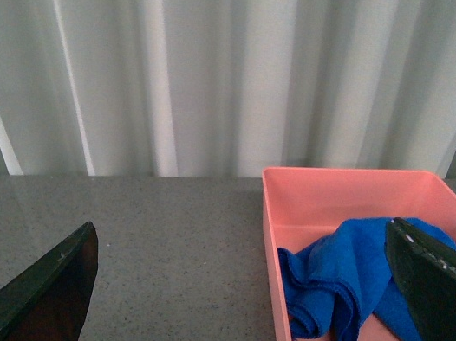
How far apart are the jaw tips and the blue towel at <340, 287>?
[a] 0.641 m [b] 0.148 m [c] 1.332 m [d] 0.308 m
[d] 0.308 m
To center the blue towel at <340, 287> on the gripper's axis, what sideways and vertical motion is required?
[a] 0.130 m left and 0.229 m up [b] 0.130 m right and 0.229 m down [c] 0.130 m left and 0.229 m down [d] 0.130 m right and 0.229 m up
[b] 0.130 m right and 0.229 m down
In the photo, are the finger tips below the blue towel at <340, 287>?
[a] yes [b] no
[b] no
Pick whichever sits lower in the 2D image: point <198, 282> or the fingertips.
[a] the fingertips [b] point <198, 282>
[b] point <198, 282>
